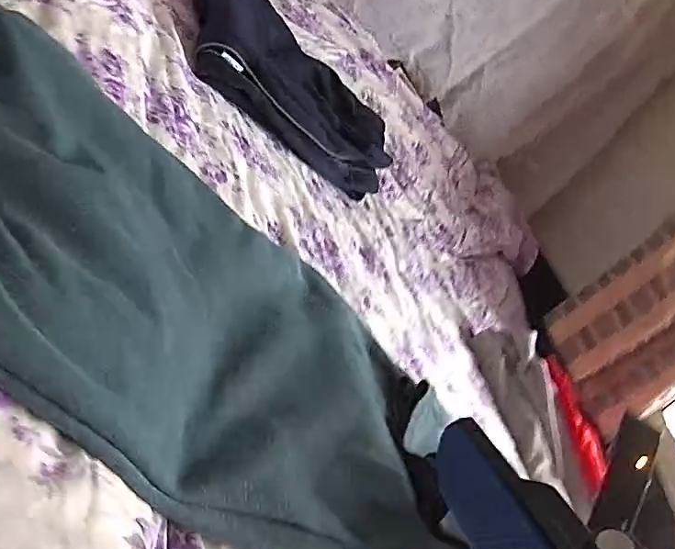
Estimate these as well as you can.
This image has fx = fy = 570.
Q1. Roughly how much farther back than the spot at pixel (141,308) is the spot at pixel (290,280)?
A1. Approx. 132 millimeters

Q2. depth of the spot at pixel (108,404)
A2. Approx. 133 millimeters

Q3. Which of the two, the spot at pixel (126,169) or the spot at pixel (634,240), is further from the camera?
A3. The spot at pixel (634,240)

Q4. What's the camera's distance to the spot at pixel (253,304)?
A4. Approx. 251 millimeters

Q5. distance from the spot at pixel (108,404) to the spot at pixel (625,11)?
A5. Approx. 1252 millimeters

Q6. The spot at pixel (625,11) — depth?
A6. Approx. 997 millimeters

